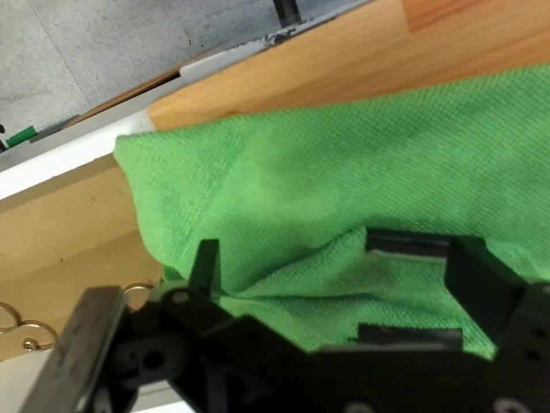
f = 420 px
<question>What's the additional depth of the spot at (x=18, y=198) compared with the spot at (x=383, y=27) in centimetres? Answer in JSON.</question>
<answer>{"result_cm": 15.0}</answer>
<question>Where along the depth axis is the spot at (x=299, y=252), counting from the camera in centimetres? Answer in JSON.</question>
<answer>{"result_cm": 19.5}</answer>
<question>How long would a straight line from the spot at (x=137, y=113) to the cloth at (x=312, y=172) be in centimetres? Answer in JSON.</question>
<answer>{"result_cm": 8.1}</answer>
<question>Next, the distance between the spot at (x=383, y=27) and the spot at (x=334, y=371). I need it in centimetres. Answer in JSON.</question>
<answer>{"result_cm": 12.8}</answer>
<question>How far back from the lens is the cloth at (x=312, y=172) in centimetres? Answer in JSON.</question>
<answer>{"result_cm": 17.8}</answer>
